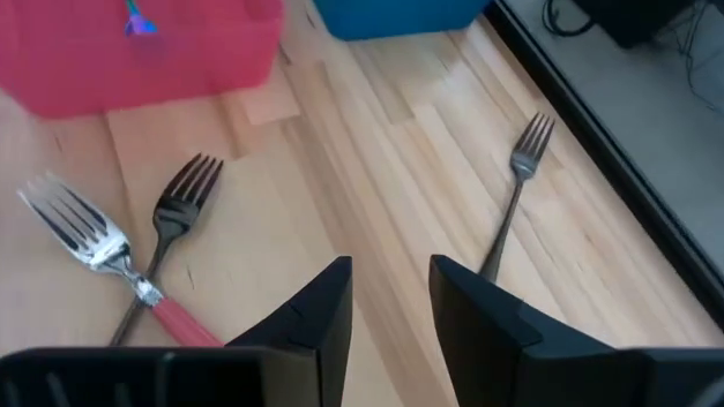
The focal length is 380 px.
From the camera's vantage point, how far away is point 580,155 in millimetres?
363

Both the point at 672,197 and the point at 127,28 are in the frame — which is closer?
the point at 127,28

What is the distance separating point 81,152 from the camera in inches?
9.69

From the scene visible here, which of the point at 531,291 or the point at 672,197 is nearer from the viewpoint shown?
the point at 531,291

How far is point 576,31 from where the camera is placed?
1901 mm

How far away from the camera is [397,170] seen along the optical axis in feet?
0.991

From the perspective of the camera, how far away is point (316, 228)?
0.263 meters

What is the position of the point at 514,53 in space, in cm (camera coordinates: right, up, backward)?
(16.5, 16.3, -40.4)

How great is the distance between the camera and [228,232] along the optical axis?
24.7 cm

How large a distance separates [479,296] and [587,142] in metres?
0.358

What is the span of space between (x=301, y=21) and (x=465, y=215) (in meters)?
0.234

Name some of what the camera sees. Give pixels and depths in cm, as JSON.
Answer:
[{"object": "red-handled fork", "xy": [95, 247], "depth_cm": 22.0}, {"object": "dark fork", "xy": [184, 196], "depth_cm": 23.7}]

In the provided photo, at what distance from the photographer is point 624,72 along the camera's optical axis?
1.920 metres

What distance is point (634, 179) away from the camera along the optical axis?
1.116 ft

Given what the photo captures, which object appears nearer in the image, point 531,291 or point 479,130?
point 531,291

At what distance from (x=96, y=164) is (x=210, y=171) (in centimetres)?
7.3

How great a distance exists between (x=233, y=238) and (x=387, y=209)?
11.2 centimetres

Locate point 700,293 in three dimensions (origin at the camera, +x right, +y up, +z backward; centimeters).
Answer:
(29.2, -7.8, -32.0)
